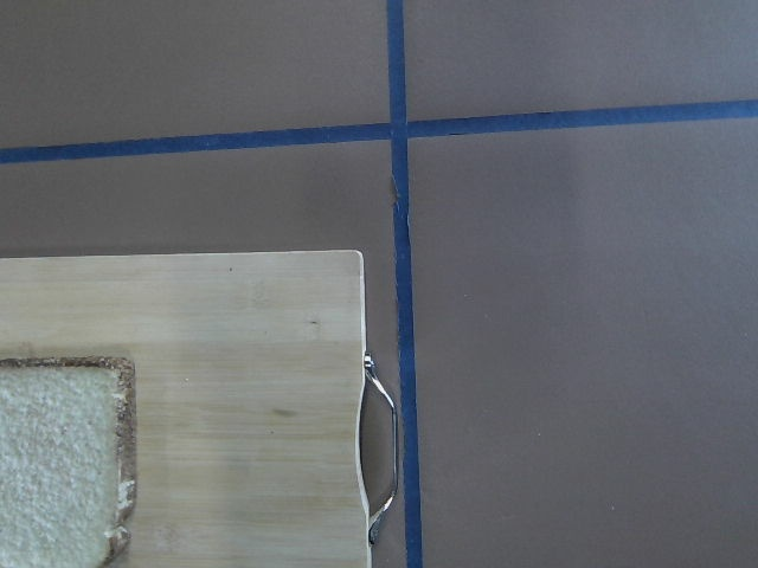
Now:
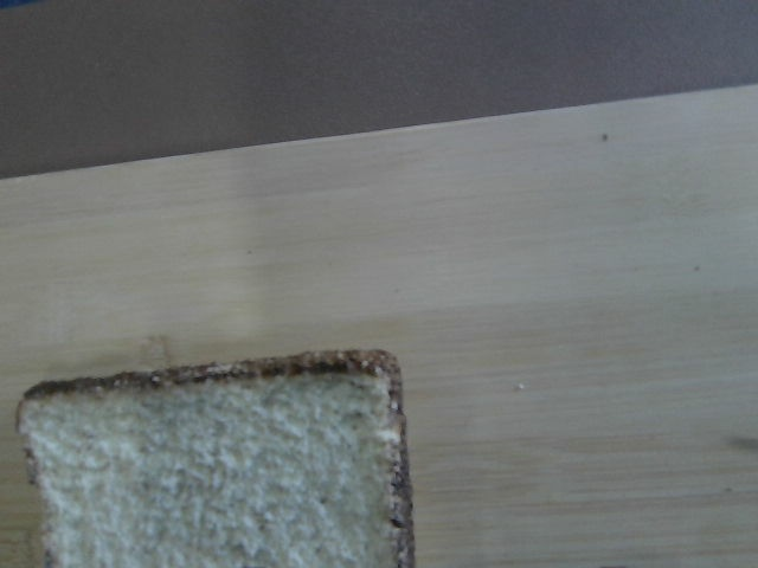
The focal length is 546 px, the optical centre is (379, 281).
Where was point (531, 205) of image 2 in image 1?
[197, 296]
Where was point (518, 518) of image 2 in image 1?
[181, 438]
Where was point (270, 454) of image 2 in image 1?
[67, 401]
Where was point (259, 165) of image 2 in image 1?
[79, 265]
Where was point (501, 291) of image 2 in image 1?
[181, 335]
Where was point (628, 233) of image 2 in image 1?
[238, 313]
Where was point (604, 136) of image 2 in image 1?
[230, 268]
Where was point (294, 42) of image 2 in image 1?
[103, 201]
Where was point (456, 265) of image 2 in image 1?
[162, 321]
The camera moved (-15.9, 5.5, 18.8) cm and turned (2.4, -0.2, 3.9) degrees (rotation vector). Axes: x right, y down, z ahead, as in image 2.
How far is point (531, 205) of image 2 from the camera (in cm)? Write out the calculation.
In image 1: (197, 296)
Lens distortion: small
Without the rotation = (197, 296) rotated by (-2.4, 0.2, -3.9) degrees = (201, 331)
Disparity in x = 201 - 531 = -330 px
Pixels from centre = 201 - 379 = -178 px
Depth = (focal length · move right - pixels from centre · move ahead) / disparity = (546 · (-15.9) - (-178) · 18.8) / (-330) = (-8681.4 - (-3346.4)) / (-330) = -5335 / (-330) = 16.2 cm
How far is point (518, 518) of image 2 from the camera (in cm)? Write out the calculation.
In image 1: (181, 438)
Lens distortion: small
Without the rotation = (181, 438) rotated by (-2.4, 0.2, -3.9) degrees = (193, 476)
Disparity in x = 193 - 518 = -325 px
Pixels from centre = 193 - 379 = -186 px
Depth = (focal length · move right - pixels from centre · move ahead) / disparity = (546 · (-15.9) - (-186) · 18.8) / (-325) = (-8681.4 - (-3496.8)) / (-325) = -5184.6 / (-325) = 16.0 cm
